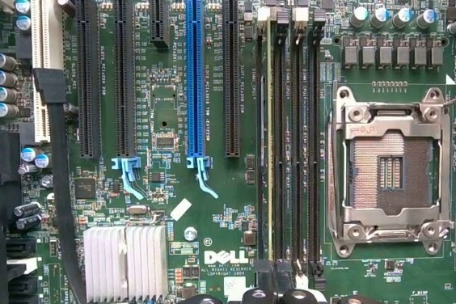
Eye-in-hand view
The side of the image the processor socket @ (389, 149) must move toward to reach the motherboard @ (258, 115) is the left.
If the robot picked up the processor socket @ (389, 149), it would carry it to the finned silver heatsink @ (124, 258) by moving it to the left in the frame.
